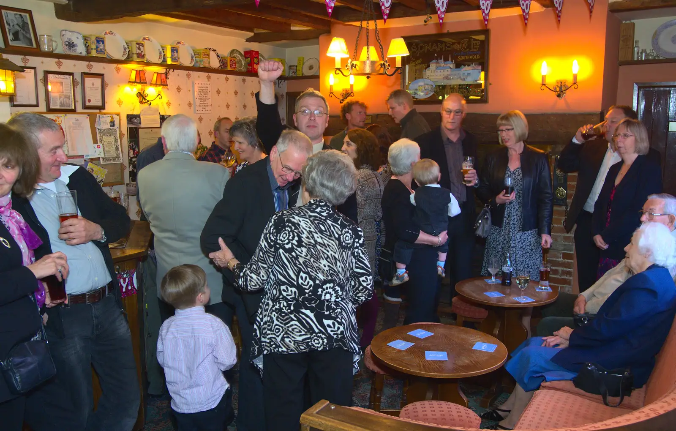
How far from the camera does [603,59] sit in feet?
19.1

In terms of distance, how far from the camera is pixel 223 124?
5688mm

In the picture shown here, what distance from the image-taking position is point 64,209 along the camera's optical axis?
220cm

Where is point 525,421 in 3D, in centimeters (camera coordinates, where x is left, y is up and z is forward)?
(-82, -90, 234)

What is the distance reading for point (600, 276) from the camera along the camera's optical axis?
4062mm

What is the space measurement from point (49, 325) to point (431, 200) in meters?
2.37

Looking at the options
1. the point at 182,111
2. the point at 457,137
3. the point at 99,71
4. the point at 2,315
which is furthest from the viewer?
the point at 182,111

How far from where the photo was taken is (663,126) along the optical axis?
21.9 ft

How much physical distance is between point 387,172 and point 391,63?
6.50ft

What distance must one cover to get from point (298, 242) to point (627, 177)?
115 inches

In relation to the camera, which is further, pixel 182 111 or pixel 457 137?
pixel 182 111

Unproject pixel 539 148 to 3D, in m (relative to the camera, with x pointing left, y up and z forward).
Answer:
(-2.39, 0.79, 6.29)

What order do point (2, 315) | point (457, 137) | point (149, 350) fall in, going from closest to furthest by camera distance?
point (2, 315)
point (149, 350)
point (457, 137)

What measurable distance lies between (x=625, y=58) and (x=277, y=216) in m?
6.05

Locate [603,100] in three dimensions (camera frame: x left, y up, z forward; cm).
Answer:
(-301, 130, 601)

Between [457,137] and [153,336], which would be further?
[457,137]

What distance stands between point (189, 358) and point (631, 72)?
651 cm

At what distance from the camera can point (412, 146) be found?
368cm

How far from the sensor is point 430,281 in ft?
11.9

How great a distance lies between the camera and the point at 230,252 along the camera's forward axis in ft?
8.12

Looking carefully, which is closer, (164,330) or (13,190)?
(13,190)

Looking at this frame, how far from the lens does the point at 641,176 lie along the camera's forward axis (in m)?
3.84

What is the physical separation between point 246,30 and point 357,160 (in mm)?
5101
